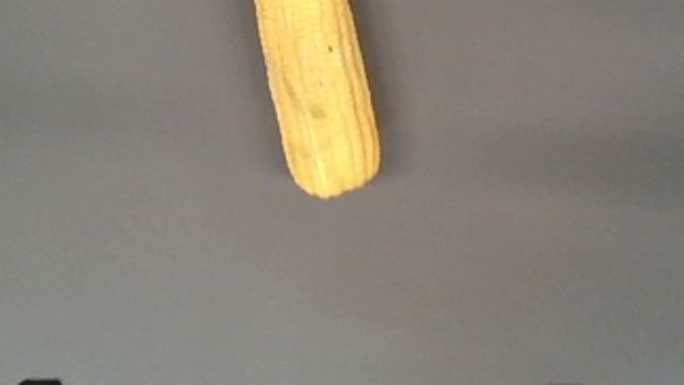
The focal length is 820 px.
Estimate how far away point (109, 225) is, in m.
0.50
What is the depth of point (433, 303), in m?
0.51
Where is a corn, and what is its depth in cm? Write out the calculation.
Position in the image: (308, 34)
Opposite edges: (265, 60), (356, 40)
Span in the image = sqrt((356 - 265)**2 + (60 - 40)**2) = 93 px
Actual span ~ 4.7 cm
Depth = focal length * actual span / span in the image = 820 * 4.7 / 93 = 41.4 cm
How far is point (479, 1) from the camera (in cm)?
43.6
